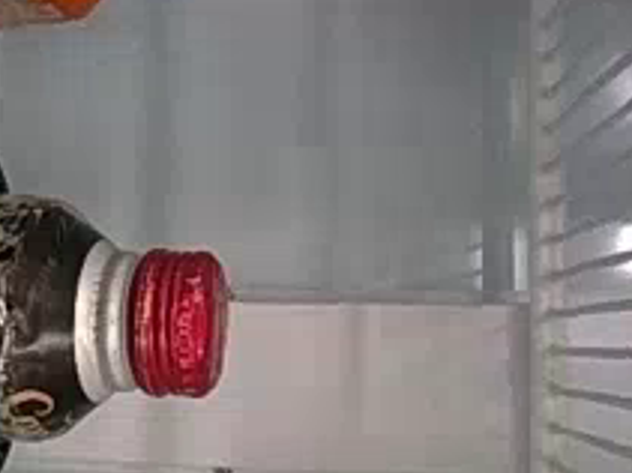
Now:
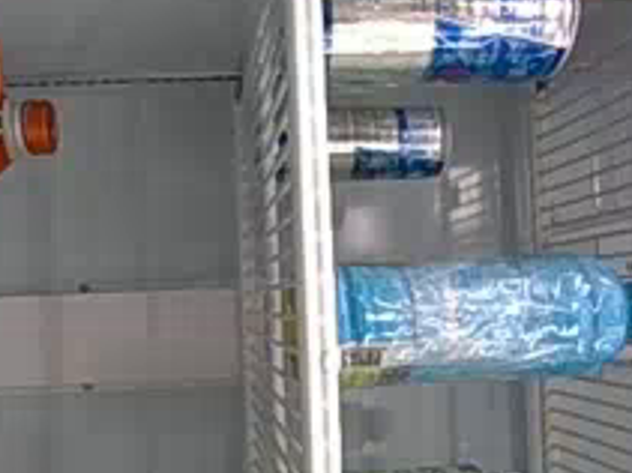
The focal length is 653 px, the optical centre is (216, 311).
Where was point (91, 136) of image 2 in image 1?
[256, 28]
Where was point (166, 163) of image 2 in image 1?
[388, 74]
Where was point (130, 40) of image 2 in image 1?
out of view
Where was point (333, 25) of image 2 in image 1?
out of view
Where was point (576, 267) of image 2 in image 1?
out of view
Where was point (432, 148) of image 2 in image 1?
out of view
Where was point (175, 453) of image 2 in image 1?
out of view
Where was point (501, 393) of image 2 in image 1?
out of view
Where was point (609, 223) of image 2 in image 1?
out of view
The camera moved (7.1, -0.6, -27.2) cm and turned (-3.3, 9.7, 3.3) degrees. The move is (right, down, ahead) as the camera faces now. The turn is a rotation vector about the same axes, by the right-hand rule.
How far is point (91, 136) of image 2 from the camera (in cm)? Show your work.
Same point in image 1: (256, 28)
Lens distortion: small
Corrected for the turn = (256, 28) rotated by (3.3, -9.7, -3.3) degrees = (127, -19)
Shift in y = -19 - 136 = -155 px
Pixels from centre = -19 - 311 = -330 px
Depth = (focal length * move down - pixels from centre * move ahead) / shift = (653 * (-0.6) - (-330) * (-27.2)) / (-155) = (-391.8 - 8976) / (-155) = -9367.8 / (-155) = 60.4 cm
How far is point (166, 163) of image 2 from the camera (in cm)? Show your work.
Same point in image 1: (388, 74)
Lens distortion: small
Corrected for the turn = (388, 74) rotated by (3.3, -9.7, -3.3) degrees = (262, 31)
Shift in y = 31 - 163 = -132 px
Pixels from centre = 31 - 311 = -280 px
Depth = (focal length * move down - pixels from centre * move ahead) / shift = (653 * (-0.6) - (-280) * (-27.2)) / (-132) = (-391.8 - 7616) / (-132) = -8007.8 / (-132) = 60.7 cm
